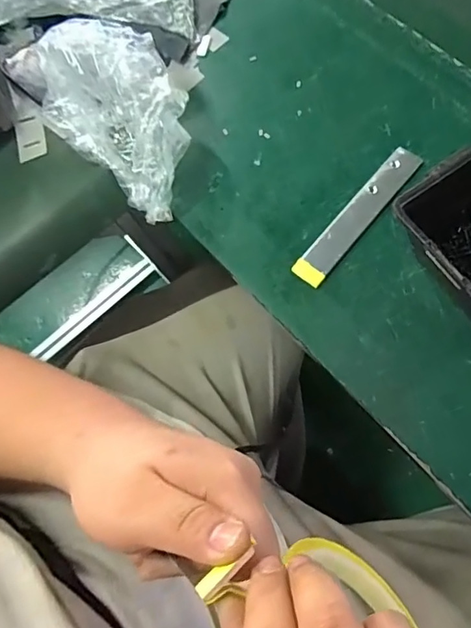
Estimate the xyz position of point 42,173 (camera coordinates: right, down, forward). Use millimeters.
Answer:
(-162, -125, 478)

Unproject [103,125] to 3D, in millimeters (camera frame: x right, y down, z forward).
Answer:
(-110, -167, 469)

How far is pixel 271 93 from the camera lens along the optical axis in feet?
1.52

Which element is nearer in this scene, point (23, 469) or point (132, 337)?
point (23, 469)

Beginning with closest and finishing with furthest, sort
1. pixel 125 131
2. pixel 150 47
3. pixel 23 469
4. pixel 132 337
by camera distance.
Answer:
pixel 23 469 → pixel 150 47 → pixel 125 131 → pixel 132 337

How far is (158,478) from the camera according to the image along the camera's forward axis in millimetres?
229

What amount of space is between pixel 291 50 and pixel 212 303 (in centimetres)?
27.4

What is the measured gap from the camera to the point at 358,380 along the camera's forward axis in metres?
0.35

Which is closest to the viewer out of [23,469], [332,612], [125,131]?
[332,612]

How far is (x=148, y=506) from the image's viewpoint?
0.715 feet

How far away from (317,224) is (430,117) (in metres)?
0.15

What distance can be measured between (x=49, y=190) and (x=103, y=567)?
1.036 ft

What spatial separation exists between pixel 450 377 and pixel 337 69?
0.31 m

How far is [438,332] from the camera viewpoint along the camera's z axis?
34.7 cm

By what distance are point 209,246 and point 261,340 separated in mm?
187

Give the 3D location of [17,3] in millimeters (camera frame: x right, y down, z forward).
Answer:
(-182, -273, 480)

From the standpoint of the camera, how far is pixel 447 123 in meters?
0.41

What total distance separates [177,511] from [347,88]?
39.4 centimetres

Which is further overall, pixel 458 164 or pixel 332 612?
pixel 458 164

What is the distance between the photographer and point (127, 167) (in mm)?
458

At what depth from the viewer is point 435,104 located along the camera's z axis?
42.2 centimetres

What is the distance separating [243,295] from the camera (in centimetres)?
58.6
